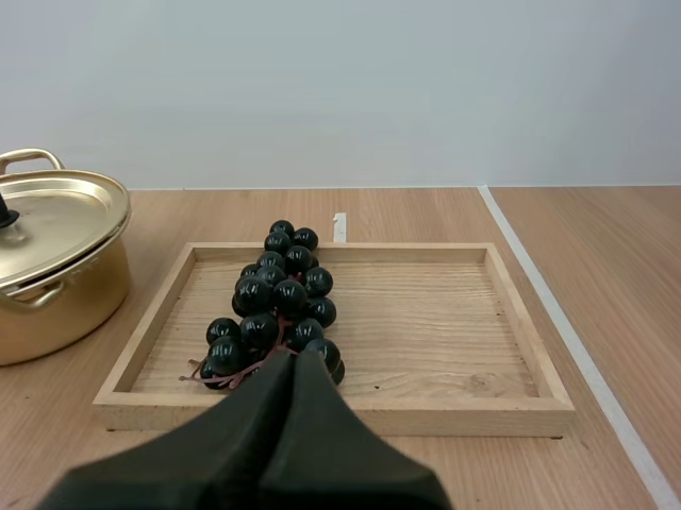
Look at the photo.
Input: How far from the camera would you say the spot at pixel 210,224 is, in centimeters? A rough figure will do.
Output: 42 cm.
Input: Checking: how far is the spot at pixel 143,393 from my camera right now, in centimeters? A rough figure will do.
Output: 23 cm.
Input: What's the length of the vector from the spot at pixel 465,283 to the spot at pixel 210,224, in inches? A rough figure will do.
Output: 10 in.
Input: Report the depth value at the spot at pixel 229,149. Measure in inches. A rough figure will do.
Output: 18 in.
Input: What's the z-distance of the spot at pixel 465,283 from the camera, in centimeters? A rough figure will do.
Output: 33 cm.
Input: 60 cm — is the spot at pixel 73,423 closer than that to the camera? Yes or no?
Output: Yes.
